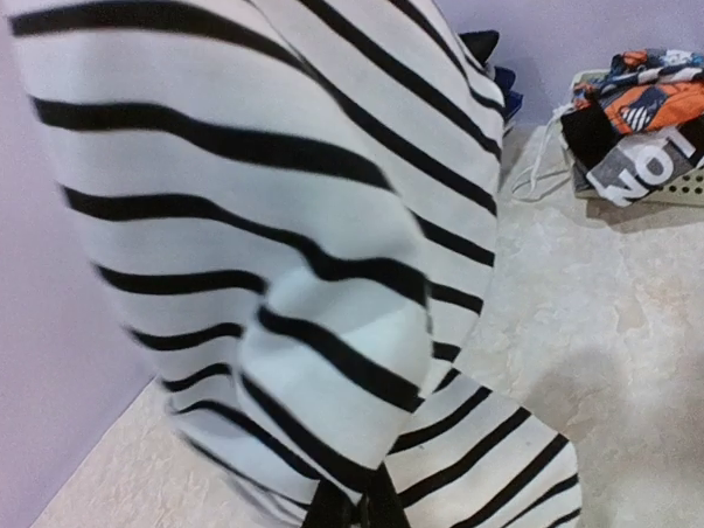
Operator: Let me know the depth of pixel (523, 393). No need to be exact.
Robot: 11 inches
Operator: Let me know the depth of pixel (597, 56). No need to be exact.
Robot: 18 inches
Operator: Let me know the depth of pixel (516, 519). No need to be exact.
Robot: 4 inches
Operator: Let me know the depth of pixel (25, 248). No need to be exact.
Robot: 15 inches
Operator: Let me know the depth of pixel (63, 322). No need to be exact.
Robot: 17 inches
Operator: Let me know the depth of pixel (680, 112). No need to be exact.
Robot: 9 inches
